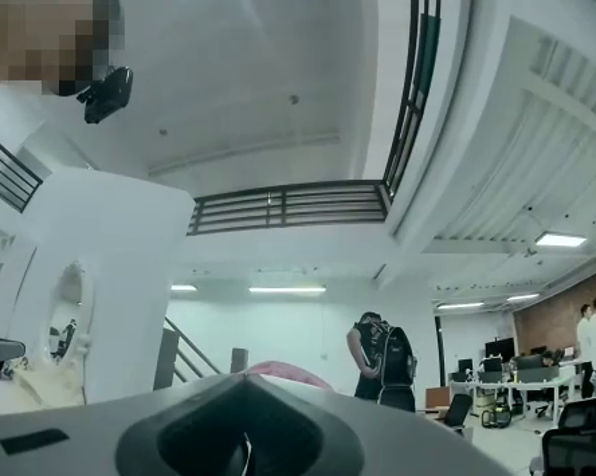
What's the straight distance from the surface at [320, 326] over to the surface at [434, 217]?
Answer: 2.37 meters
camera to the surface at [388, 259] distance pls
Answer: 2.78 meters
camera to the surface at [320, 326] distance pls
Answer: 3.29 meters
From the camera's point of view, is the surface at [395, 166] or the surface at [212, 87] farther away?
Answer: the surface at [212, 87]
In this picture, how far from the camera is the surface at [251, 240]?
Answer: 2.88 meters
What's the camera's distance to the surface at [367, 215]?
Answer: 3.05 meters
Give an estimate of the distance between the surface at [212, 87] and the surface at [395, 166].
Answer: 4.07 meters
